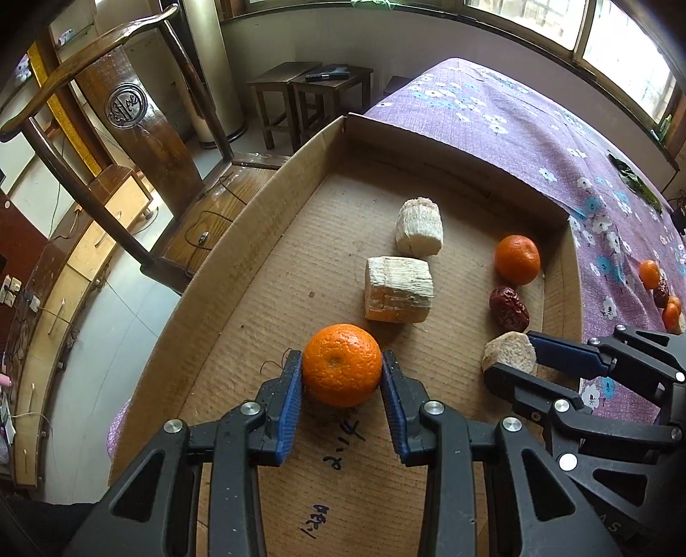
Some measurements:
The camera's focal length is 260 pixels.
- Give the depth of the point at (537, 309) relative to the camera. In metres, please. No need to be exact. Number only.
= 0.15
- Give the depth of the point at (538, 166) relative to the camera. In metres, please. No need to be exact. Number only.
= 0.23
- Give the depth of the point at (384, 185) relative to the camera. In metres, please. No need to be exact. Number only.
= 0.19
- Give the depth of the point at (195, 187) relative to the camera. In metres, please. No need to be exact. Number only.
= 0.54
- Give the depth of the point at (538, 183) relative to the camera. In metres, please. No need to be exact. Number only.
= 0.21
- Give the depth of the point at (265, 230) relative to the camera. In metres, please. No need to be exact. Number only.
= 0.15
